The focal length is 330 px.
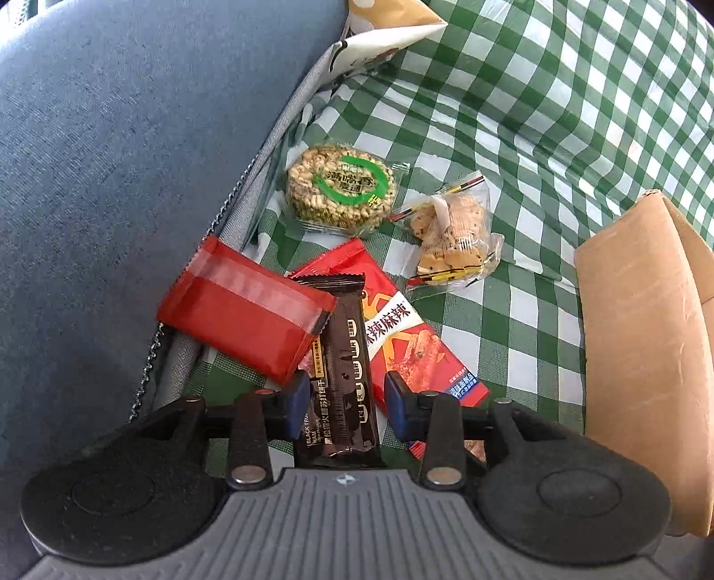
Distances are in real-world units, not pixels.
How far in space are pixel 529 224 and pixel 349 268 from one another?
212 millimetres

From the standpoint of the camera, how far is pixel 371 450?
16.4cm

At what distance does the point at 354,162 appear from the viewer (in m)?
0.25

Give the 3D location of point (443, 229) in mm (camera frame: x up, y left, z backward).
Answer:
(47, -65, -216)

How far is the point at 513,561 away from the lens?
3.5cm

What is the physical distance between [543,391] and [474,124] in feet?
1.09

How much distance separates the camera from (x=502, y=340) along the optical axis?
23.9 cm

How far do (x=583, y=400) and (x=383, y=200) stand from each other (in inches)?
9.79

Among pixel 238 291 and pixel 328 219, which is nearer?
pixel 238 291

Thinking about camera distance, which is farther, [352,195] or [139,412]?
[352,195]

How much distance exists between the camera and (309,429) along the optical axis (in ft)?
0.55

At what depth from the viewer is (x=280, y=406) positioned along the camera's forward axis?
0.10 metres

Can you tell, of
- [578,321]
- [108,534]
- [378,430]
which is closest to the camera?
[108,534]

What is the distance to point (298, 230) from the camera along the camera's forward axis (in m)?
0.24

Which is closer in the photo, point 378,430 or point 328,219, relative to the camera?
point 378,430

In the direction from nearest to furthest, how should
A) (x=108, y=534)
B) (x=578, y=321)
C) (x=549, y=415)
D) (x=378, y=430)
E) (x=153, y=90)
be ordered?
(x=108, y=534) → (x=153, y=90) → (x=378, y=430) → (x=549, y=415) → (x=578, y=321)

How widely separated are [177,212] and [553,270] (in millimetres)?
325

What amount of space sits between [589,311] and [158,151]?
14.08 inches

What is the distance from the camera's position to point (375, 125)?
30.8cm

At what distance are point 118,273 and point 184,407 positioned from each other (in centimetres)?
5.4

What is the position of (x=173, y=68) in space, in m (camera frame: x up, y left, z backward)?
(0.093, 0.070, -0.096)

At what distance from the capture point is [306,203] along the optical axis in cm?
22.1

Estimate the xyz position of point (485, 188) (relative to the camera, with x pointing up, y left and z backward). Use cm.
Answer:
(9.1, -11.4, -24.6)
